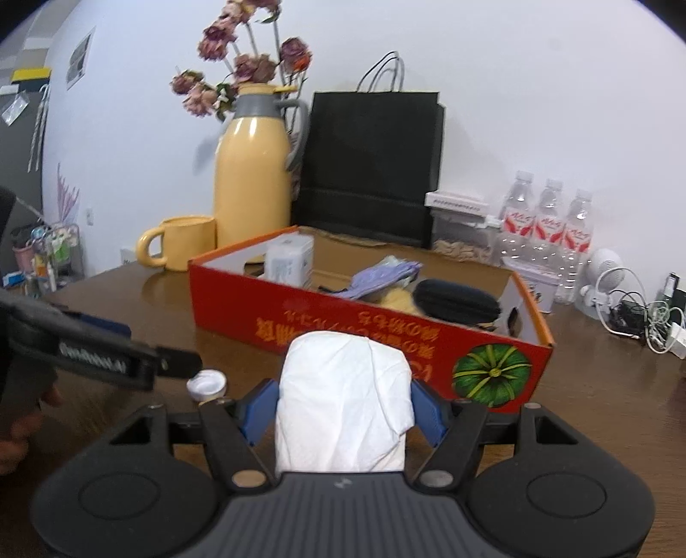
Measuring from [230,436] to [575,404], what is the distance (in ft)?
1.027

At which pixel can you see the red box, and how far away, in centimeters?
(326,318), 24.8 centimeters

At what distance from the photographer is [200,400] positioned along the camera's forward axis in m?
0.213

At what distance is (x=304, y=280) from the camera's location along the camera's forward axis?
0.344 meters

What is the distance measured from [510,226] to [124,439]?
1.984 ft

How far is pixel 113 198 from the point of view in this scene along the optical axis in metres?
1.065

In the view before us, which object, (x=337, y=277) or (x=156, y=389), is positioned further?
(x=337, y=277)

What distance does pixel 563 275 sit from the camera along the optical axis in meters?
0.502

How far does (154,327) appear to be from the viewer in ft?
0.998

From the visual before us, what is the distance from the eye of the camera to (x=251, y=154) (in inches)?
17.89

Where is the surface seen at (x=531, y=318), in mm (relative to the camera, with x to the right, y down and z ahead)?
(173, 8, 257)

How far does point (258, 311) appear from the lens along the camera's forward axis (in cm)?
27.2

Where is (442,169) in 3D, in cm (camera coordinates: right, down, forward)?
(19.8, -28.2, 57.9)

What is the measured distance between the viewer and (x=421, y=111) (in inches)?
17.73

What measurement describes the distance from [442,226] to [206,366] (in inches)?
16.40

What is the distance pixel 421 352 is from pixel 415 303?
0.047m

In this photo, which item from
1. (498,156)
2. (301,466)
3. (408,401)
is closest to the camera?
(301,466)

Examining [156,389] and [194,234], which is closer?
[156,389]
